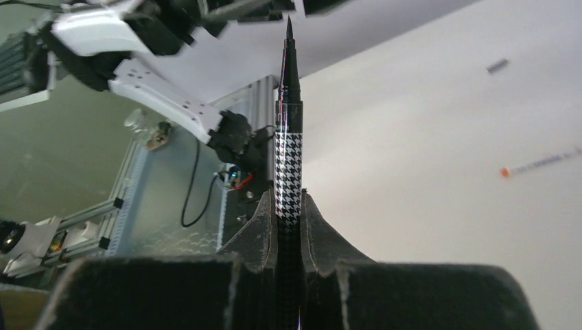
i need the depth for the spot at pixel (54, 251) Approx. 86.3 centimetres
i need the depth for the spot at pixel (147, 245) Approx. 71.2 centimetres
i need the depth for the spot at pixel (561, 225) Approx. 36.9 centimetres
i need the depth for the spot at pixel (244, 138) Approx. 59.4 centimetres
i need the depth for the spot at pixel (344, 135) Approx. 61.5 centimetres
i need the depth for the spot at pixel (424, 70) Approx. 60.7 centimetres
